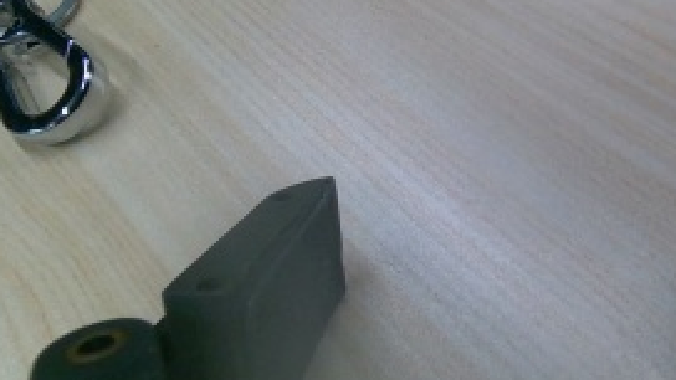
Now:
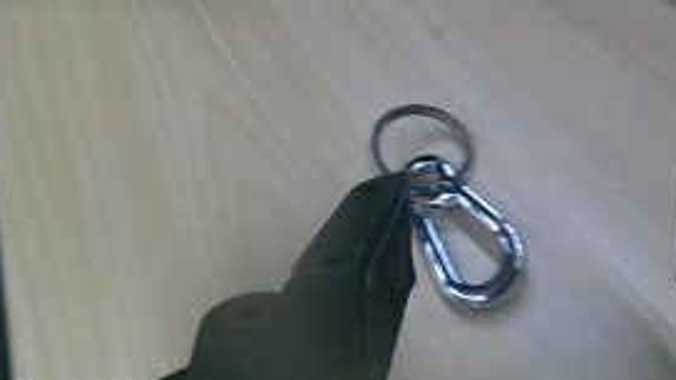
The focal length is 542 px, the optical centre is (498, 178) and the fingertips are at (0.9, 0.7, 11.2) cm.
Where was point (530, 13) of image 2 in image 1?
out of view
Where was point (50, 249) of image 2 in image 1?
out of view
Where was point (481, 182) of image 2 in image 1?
[84, 22]
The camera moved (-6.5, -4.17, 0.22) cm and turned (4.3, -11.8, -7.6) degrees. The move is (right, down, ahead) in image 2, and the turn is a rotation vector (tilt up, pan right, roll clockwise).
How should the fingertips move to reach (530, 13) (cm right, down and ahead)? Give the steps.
In image 1: out of view, so can't triangulate
Depth by eye ≈ 19.5 cm
Right of the camera = (x − centre x) × depth ÷ focal length = (530 − 498) × 19.5 ÷ 542 = 1.2 cm
Down from the camera = (y − centre y) × depth ÷ focal length = (13 − 178) × 19.5 ÷ 542 = -5.9 cm
From the fingertips = (right, down, depth) − fingertips = (1.2, -5.9, 19.5) − (0.9, 0.7, 11.2) = (0.3, -6.6, 8.3) cm
Is that point where the fingertips would close? no
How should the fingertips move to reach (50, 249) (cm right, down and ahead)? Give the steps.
In image 1: out of view, so can't triangulate
Depth by eye ≈ 16.0 cm
Right of the camera ≈ -13.4 cm
Down from the camera ≈ 2.1 cm
From the fingertips = (right, down, depth) − fingertips = (-13.4, 2.1, 16.0) − (0.9, 0.7, 11.2) = (-14.3, 1.4, 4.8) cm
Is that point where the fingertips would close? no
